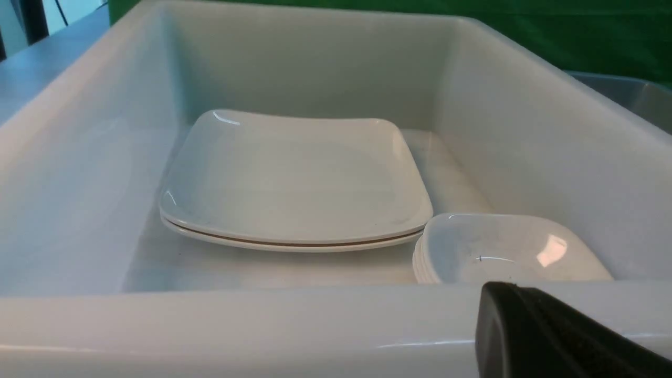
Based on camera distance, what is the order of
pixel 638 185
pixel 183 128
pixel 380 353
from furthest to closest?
pixel 183 128 → pixel 638 185 → pixel 380 353

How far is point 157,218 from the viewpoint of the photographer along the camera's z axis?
1.362 feet

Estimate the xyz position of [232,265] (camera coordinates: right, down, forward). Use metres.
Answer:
(-0.083, 0.055, 0.371)

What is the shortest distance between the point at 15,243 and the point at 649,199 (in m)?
0.362

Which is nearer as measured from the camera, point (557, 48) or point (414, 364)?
point (414, 364)

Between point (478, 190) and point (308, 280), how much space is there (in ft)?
0.787

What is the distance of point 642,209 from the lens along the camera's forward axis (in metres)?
0.309

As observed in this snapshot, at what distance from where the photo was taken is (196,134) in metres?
0.528

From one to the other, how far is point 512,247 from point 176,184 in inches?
11.69

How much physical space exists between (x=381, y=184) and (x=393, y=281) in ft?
0.467

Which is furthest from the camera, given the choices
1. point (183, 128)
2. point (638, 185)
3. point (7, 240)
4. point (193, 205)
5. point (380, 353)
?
point (183, 128)

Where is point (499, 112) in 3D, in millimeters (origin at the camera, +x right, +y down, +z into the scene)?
(164, -84, 484)

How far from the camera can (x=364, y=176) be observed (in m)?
0.500

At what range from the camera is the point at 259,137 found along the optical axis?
556 mm

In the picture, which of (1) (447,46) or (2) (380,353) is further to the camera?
(1) (447,46)

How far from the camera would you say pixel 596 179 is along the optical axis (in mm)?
351

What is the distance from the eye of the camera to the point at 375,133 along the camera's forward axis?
0.571 m

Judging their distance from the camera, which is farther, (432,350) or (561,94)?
(561,94)

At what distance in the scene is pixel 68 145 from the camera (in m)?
0.291

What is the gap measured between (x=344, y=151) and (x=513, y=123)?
184mm

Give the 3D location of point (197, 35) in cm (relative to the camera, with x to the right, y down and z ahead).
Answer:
(-16.4, -18.5, 55.3)

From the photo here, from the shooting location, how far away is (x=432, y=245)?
35.6cm

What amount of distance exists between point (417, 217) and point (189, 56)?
341mm
